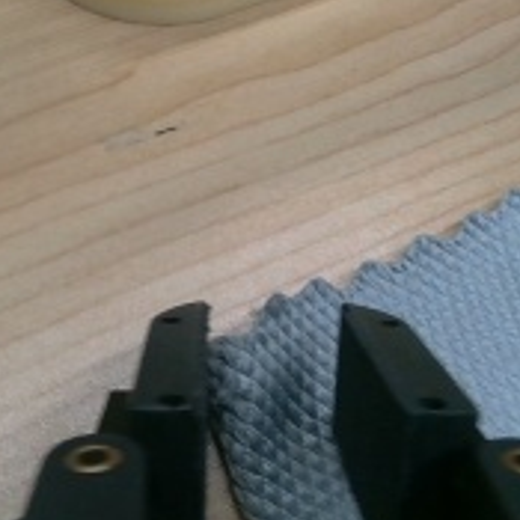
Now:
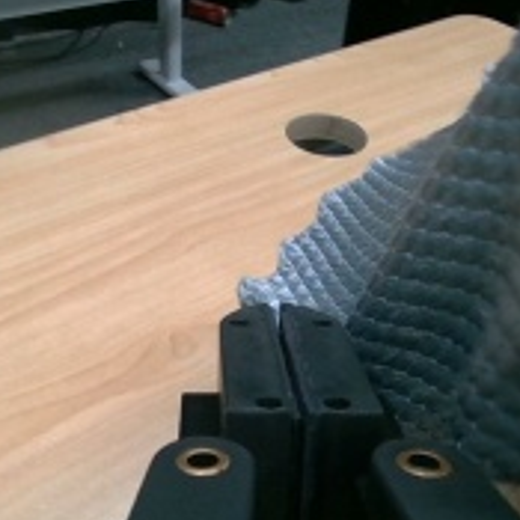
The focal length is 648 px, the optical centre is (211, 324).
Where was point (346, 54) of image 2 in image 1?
out of view
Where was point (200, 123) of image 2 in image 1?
out of view
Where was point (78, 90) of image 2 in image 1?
out of view
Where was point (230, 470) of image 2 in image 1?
on the gripper
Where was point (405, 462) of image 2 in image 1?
on the gripper
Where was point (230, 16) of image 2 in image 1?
out of view
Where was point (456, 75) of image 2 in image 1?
out of view
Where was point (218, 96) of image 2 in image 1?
out of view
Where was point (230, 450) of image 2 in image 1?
on the gripper
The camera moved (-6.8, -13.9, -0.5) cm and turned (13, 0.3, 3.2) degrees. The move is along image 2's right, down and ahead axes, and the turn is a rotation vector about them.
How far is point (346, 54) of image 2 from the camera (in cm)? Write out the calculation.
Match in image 1: out of view, so can't triangulate
Depth ≈ 46.9 cm
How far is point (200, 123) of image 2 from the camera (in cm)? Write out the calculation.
Match in image 1: out of view, so can't triangulate
Depth ≈ 39.2 cm
